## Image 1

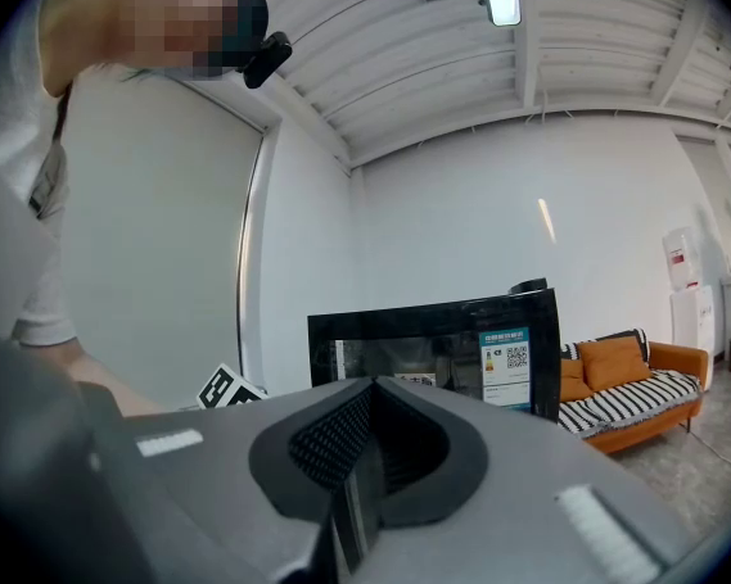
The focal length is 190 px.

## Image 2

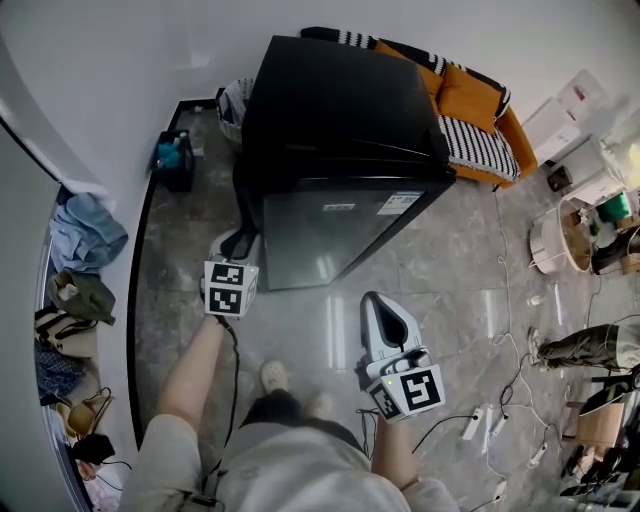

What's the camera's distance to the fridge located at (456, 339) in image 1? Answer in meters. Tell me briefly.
Around 0.268 m.
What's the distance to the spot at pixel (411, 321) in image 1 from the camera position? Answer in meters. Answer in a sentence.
I'd estimate 0.302 m.
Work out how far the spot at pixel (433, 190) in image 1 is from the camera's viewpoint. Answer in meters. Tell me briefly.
About 1.635 m from the camera.
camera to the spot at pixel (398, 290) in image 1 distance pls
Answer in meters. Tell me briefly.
About 1.725 m from the camera.
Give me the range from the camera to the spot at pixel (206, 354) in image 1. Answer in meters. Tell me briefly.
Looks like 0.920 m.
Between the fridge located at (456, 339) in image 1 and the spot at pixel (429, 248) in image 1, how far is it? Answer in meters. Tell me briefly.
1.492 m
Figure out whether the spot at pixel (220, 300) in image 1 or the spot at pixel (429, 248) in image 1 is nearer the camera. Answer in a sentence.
Pretty sure it's the spot at pixel (220, 300) in image 1.
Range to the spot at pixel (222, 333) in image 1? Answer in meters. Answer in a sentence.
It's 1.025 m away.
